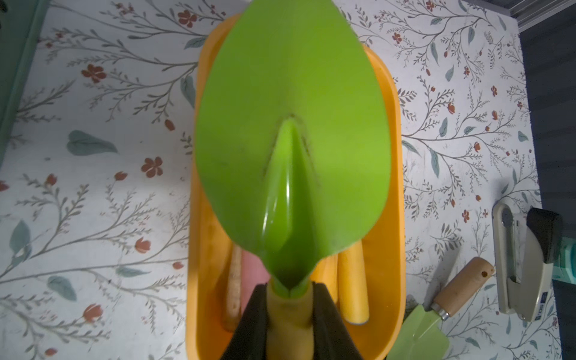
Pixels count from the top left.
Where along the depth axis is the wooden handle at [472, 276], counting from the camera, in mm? Roughly 245 mm.
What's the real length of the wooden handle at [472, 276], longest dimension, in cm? Roughly 7.8 cm.
